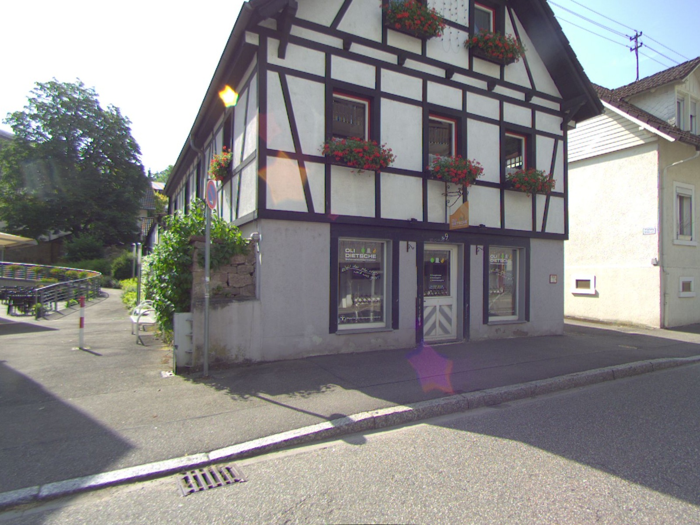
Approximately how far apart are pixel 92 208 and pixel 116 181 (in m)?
3.88

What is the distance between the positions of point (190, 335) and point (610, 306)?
12355mm

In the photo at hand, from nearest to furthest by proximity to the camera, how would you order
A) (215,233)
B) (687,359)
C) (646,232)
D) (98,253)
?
1. (215,233)
2. (687,359)
3. (646,232)
4. (98,253)

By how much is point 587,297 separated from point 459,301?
7.23 meters

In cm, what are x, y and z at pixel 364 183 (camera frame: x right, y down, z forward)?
(29, -142, 810)

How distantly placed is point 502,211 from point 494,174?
832mm

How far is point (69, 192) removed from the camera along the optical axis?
36.6m

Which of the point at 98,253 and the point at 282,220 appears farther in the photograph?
the point at 98,253

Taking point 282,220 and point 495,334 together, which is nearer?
point 282,220

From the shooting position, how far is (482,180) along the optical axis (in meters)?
9.34

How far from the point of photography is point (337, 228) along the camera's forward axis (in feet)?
25.6

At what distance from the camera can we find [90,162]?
128 feet

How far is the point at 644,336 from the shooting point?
10404mm

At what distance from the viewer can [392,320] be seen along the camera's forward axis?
8.36m

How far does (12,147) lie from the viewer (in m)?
38.3

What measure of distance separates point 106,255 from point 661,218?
32.4 metres

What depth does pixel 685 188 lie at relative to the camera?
42.0 feet

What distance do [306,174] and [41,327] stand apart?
30.9ft

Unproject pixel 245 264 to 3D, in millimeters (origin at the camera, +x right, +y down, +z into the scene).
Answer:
(-1786, 32, 7543)

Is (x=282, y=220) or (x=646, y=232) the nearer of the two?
(x=282, y=220)

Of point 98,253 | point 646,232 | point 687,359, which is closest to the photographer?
point 687,359

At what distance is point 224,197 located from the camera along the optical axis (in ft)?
30.8

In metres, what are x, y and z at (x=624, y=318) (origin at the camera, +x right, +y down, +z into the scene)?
(8.39, 1.63, 12.67)
